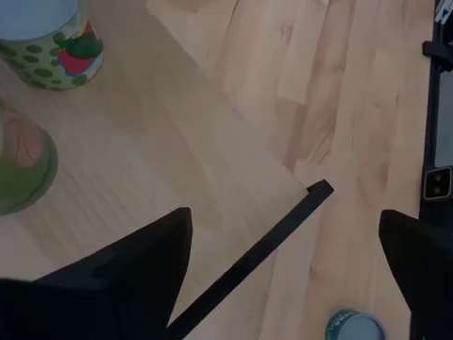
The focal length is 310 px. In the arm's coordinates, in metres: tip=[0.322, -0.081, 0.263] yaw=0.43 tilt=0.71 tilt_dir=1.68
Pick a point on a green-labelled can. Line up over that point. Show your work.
Green-labelled can: at (8, 147)
Going straight down, the gripper lands at: (235, 251)
Gap right in the image ~ -0.125 m
Gap up in the image ~ 0.042 m
Image right, in the arm's axes = (cos(yaw), sin(yaw)) = (cos(0.43), sin(0.43)) = (0.909, 0.417)
Image up, in the arm's axes = (-sin(yaw), cos(yaw)) = (-0.417, 0.909)
Move = gap right * image right + gap up * image up = -0.125 * (0.909, 0.417) + 0.042 * (-0.417, 0.909) = (-0.131, -0.014) m
Target = tip + move = (0.322, -0.081) + (-0.131, -0.014) = (0.191, -0.095) m
Distance to move = sqrt((-0.131)**2 + (-0.014)**2) = 0.132 m
Lined up to begin with (within 0.02 m)? 0.132 >= 0.02, so no
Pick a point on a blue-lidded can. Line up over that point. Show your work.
Blue-lidded can: at (353, 325)
Going straight down, the gripper lands at: (235, 251)
Gap right in the image ~ 0.159 m
Gap up in the image ~ -0.072 m
Image right, in the arm's axes = (cos(yaw), sin(yaw)) = (cos(0.43), sin(0.43)) = (0.909, 0.417)
Image up, in the arm's axes = (-sin(yaw), cos(yaw)) = (-0.417, 0.909)
Move = gap right * image right + gap up * image up = 0.159 * (0.909, 0.417) + (-0.072) * (-0.417, 0.909) = (0.175, 0.001) m
Target = tip + move = (0.322, -0.081) + (0.175, 0.001) = (0.497, -0.080) m
Distance to move = sqrt(0.175**2 + 0.001**2) = 0.175 m
Lined up to begin with (within 0.02 m)? 0.175 >= 0.02, so no
